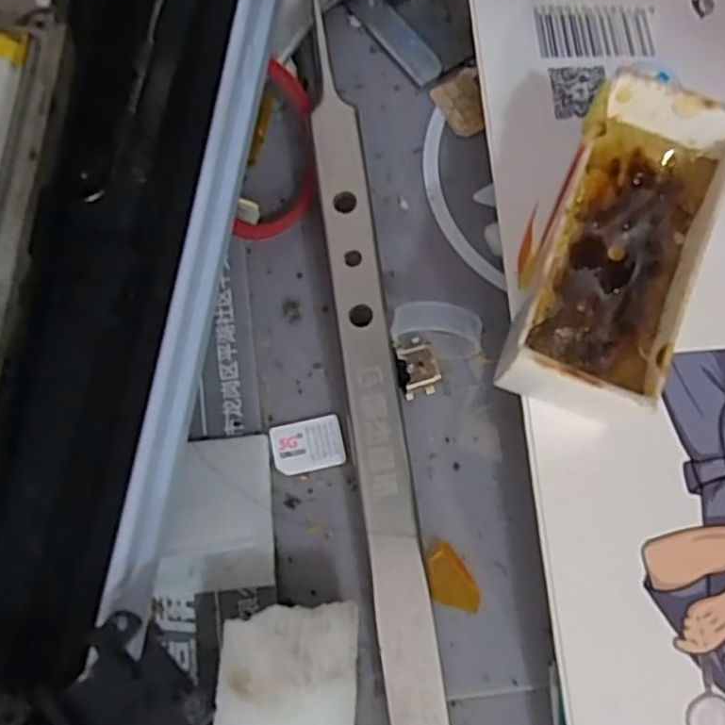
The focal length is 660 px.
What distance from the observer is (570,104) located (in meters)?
0.122

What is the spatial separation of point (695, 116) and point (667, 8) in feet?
0.141

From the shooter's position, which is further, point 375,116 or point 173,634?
point 375,116

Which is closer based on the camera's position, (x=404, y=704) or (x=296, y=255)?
(x=404, y=704)

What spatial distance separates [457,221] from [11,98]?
7.5 centimetres

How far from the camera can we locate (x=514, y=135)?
4.72 inches

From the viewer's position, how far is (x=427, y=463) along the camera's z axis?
11.5 cm

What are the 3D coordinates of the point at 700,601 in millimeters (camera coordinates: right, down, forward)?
(52, 37, 96)

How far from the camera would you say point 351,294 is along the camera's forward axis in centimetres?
11.5

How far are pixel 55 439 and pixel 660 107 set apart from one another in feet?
0.326

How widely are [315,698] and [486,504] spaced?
0.042m

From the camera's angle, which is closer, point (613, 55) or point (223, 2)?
point (223, 2)

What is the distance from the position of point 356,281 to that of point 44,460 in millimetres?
56

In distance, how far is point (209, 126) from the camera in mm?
99

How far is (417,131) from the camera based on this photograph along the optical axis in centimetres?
13.7

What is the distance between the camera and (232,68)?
0.103 m

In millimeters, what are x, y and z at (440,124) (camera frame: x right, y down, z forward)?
(16, -46, 137)

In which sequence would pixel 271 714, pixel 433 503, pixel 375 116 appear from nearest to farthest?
pixel 271 714 → pixel 433 503 → pixel 375 116

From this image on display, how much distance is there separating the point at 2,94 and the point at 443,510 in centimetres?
8.6

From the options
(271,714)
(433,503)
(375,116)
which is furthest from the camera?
(375,116)

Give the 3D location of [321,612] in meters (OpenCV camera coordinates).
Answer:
(-0.006, 0.038, 0.098)

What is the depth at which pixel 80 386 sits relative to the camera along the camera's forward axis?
0.305 feet

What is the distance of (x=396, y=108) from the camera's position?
0.455 ft
